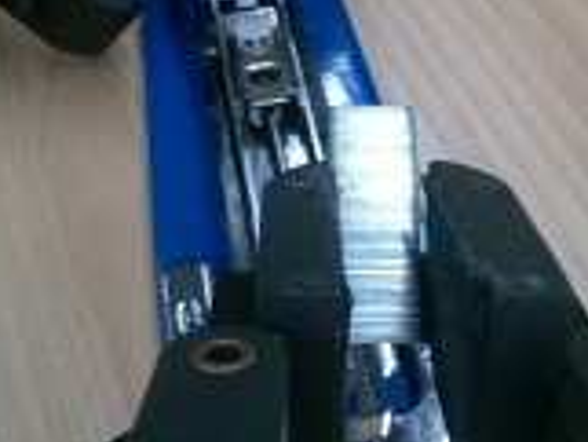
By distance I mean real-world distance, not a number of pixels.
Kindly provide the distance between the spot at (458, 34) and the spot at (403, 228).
It comes to 117 millimeters.
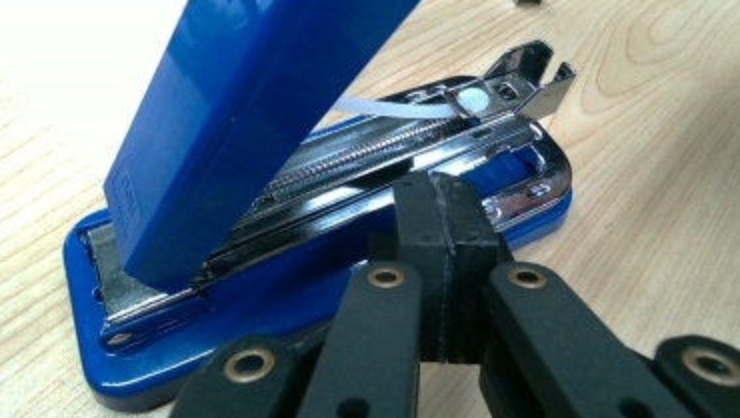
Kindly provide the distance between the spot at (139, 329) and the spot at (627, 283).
It comes to 126 millimeters.
